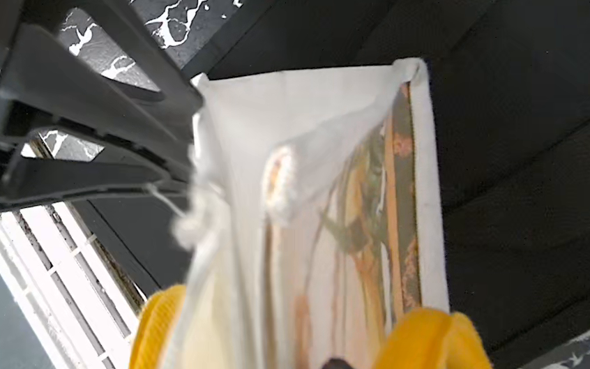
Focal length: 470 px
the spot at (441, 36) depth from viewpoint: 301mm
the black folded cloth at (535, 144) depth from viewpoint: 320mm
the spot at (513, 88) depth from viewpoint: 312mm
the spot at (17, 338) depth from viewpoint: 368mm
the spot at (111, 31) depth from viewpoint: 137mm
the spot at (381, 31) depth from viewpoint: 302mm
